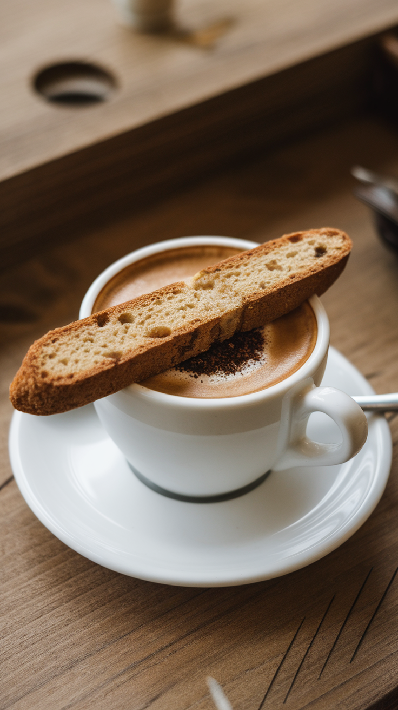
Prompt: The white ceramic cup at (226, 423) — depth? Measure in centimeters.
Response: 31.8 cm

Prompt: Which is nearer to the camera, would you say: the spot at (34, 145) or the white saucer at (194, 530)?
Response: The white saucer at (194, 530)

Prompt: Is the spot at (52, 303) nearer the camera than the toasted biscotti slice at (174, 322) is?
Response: No

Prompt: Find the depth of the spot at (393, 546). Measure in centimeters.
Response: 35.4 cm

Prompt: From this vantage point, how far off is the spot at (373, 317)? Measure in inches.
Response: 17.8 in

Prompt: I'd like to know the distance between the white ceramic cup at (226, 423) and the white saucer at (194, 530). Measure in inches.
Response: 2.0 in

